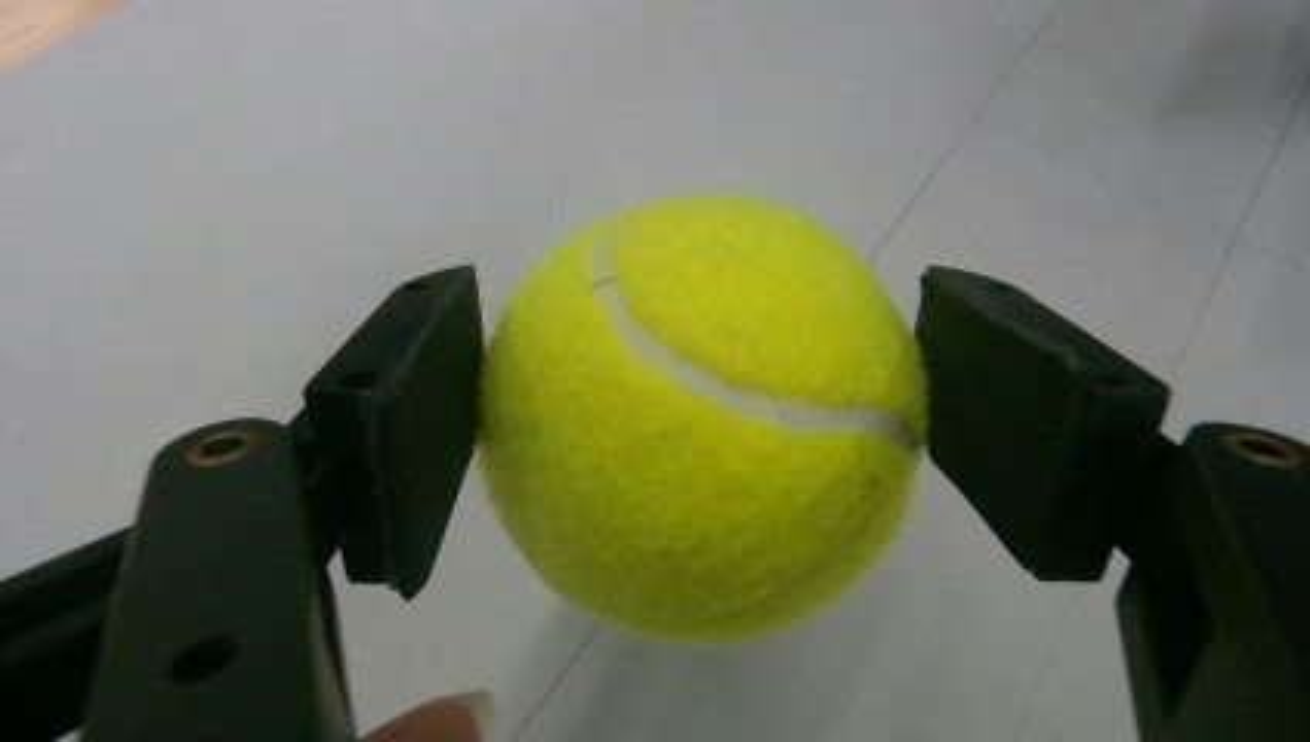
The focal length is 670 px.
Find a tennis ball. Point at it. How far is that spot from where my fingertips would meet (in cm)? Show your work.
Where the fingertips would meet: pixel (684, 341), depth ≈ 10.8 cm
Tennis ball: pixel (705, 403), depth ≈ 6.5 cm
Ahead = object depth - fingertip depth = 6.5 - 10.8 = -4.3 cm
Right of the fingertips ≈ 0.0 cm
Down from the fingertips ≈ 0.8 cm
Distance = √(ahead² + right² + down²) = √((-4.3)² + 0.0² + 0.8²) = 4.4 cm
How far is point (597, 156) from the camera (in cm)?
23.2
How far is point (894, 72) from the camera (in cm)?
25.6
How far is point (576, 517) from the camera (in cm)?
7.4
